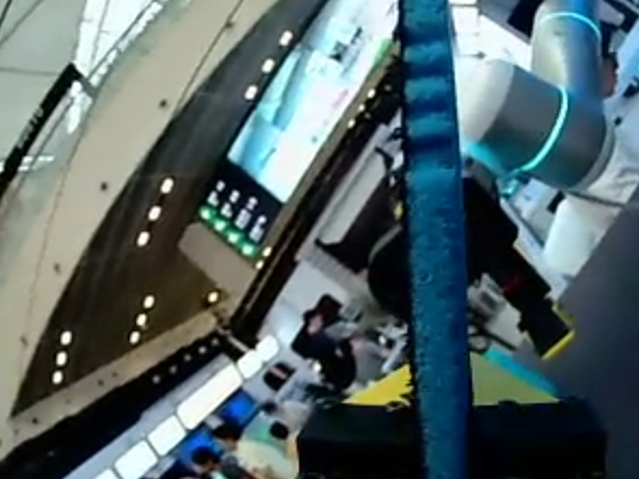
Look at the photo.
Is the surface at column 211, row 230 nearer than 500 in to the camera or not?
Yes
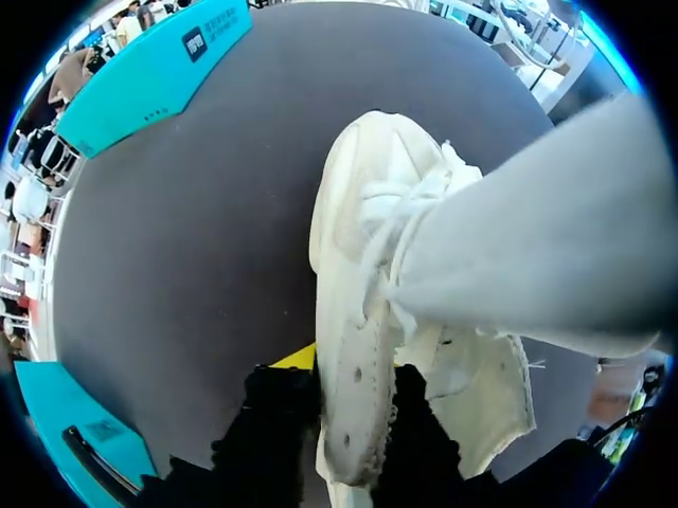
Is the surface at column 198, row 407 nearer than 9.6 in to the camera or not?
Yes
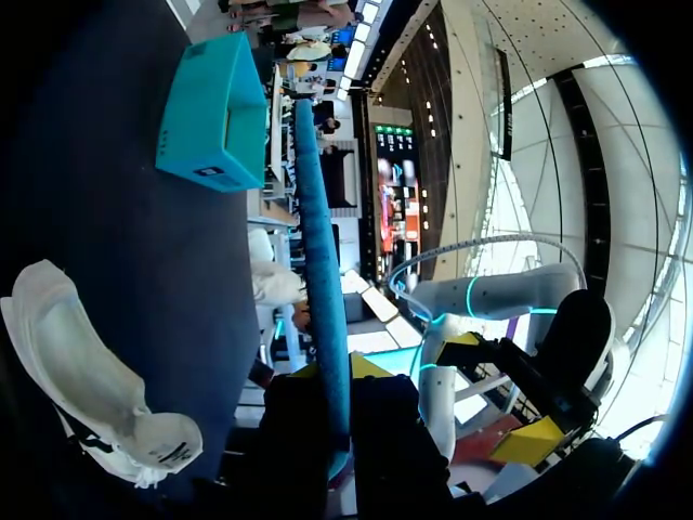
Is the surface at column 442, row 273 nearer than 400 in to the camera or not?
Yes
